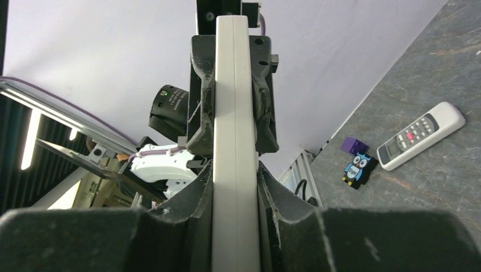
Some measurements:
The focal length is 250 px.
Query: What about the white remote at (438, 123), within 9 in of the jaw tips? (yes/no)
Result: No
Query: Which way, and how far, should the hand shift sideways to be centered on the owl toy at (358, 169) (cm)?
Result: right 23.1
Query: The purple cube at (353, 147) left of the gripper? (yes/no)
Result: No
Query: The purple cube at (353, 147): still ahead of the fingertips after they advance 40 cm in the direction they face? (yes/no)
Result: No
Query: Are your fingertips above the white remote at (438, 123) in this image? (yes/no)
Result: No
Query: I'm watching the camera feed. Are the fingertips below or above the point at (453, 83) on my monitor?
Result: Below
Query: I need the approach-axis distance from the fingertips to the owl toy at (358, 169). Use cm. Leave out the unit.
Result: 16.7
